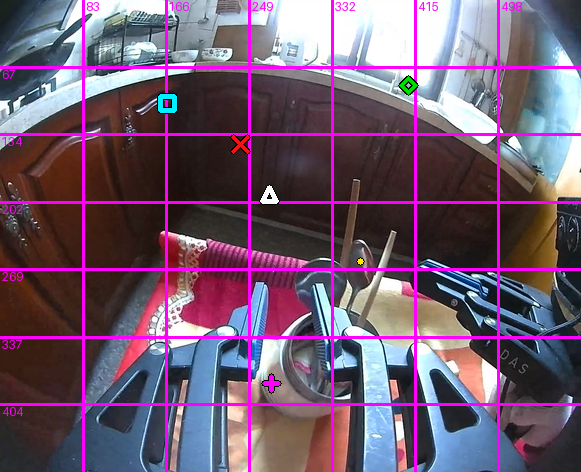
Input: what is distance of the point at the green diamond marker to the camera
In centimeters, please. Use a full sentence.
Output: Along the camera's viewing axis, the point at the green diamond marker is 100.6 cm out.
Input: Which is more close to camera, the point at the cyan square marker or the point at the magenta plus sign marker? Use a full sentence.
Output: Weighing the point at the cyan square marker against the point at the magenta plus sign marker for camera distance, the nearer is the point at the magenta plus sign marker.
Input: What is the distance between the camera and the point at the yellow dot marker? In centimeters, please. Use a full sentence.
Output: The point at the yellow dot marker has a depth from the camera of 16.2 cm.
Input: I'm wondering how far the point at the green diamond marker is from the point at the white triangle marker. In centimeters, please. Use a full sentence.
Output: Measured in 3D, the distance from the point at the white triangle marker to the point at the green diamond marker is 112.1 cm.
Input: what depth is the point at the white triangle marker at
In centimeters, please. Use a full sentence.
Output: Seen from the camera, the point at the white triangle marker lies at a depth of 102.7 cm.
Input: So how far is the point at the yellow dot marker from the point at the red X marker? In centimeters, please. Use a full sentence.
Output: The distance separating the point at the yellow dot marker and the point at the red X marker is roughly 86.0 cm.
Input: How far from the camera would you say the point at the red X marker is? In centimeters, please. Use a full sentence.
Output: Looking through the camera, the point at the red X marker is about 87.4 cm away.
